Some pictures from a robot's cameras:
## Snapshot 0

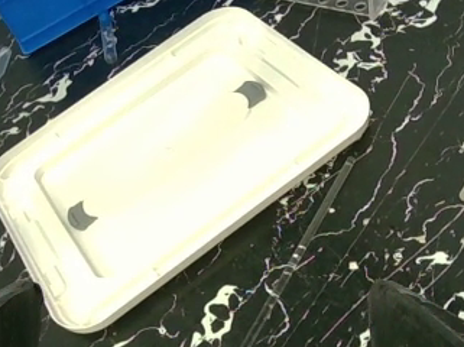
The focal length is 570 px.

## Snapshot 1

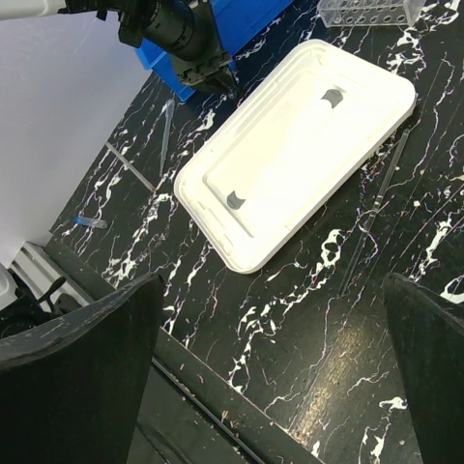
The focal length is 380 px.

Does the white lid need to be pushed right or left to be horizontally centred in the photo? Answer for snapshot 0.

right

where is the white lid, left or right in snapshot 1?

right

